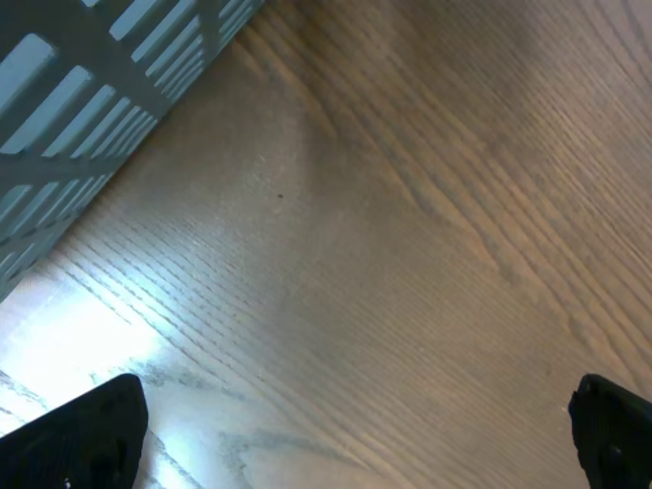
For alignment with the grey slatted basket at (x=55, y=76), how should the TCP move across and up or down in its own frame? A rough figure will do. 8 cm to the left / 6 cm up
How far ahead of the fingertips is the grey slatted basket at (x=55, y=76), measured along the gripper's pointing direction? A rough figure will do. 5 cm
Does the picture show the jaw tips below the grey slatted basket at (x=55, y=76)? yes
